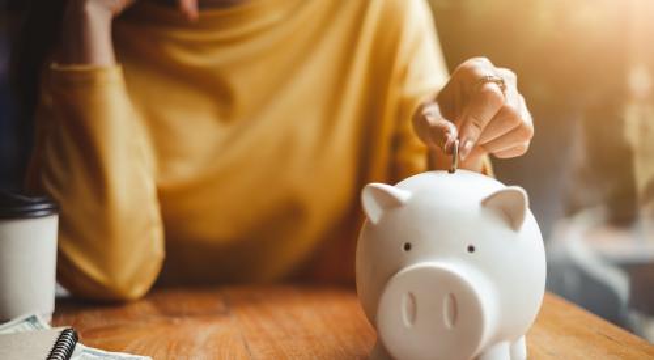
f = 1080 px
Input: Calculate the distance from the sweater sleeve at pixel (98, 182) to the piggy bank ear at pixel (509, 204). Tell me briefly.
Output: About 18.9 inches.
Input: The spot at pixel (318, 198) is how far from the camera? Tell me briefly.
Output: Close to 48.2 inches.
Input: Now find how far the spot at pixel (268, 125) is from the spot at pixel (318, 198). Tell me briefly.
Output: Just about 4.0 inches.
Input: Distance, the spot at pixel (457, 89) to the spot at pixel (332, 263)? Tell me briefly.
Output: Roughly 15.6 inches in a straight line.
Input: Please determine whether the sweater sleeve at pixel (98, 182) is closer to the camera than the piggy bank ear at pixel (509, 204). True or false?
Output: False.
Input: Can you tell how far the spot at pixel (268, 125) is from the camera? Tell me briefly.
Output: Maybe 47.7 inches.
